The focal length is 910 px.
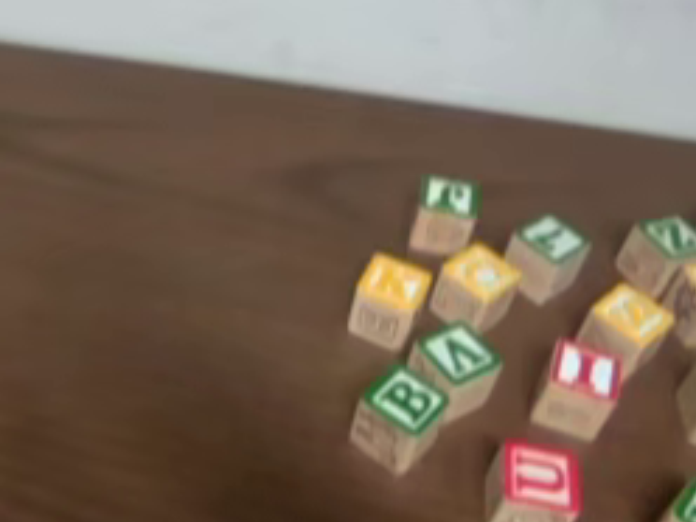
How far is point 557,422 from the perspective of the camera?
0.443m

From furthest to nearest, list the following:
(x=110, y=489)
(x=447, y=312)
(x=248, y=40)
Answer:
(x=248, y=40)
(x=447, y=312)
(x=110, y=489)

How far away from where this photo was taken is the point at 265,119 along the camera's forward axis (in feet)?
1.933

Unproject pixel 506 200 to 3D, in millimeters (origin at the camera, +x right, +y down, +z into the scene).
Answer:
(90, -35, 565)

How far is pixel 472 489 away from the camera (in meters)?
0.418

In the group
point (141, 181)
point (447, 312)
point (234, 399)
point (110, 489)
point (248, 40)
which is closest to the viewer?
point (110, 489)

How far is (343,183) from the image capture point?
554 mm

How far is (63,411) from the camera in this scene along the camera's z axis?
1.333 ft

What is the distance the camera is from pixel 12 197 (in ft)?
1.647

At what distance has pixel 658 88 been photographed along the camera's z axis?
0.615 metres

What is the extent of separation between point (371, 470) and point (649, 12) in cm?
33.5

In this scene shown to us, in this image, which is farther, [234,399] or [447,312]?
[447,312]

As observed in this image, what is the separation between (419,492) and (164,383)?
127 millimetres

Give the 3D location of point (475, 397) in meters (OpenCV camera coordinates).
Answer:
(0.057, 0.063, 0.441)

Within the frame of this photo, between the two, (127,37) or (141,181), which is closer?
(141,181)

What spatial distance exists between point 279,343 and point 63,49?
0.964 ft

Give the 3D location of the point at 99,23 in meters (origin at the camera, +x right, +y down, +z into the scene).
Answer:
(-0.169, -0.161, 0.602)

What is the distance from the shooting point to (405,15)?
589 millimetres

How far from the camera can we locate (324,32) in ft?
1.964

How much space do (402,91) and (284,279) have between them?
19.5cm

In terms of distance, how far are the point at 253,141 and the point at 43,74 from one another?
0.155m

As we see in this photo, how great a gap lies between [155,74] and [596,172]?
288mm

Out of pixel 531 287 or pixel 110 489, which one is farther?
pixel 531 287
